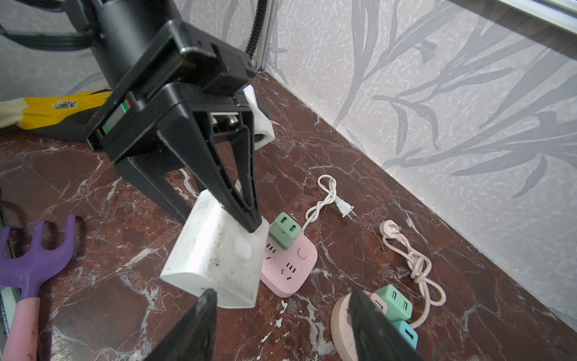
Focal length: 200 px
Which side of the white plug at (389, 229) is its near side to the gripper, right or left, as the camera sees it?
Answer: left
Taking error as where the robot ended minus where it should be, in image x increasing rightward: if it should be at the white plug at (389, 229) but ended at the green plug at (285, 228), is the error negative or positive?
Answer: negative
